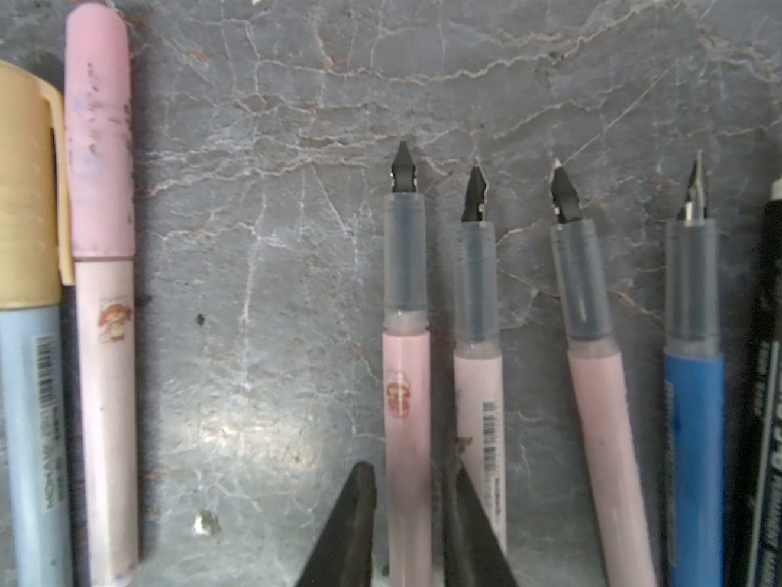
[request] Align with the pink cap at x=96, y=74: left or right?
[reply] left
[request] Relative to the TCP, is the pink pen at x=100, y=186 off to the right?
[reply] no
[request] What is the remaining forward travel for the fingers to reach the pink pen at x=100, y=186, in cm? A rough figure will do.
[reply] 3 centimetres
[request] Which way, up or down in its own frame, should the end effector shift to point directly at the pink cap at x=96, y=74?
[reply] up
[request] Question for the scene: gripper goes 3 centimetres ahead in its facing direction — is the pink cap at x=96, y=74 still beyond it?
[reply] yes
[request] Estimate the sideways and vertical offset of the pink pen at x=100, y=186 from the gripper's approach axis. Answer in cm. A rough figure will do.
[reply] left 7 centimetres, up 6 centimetres
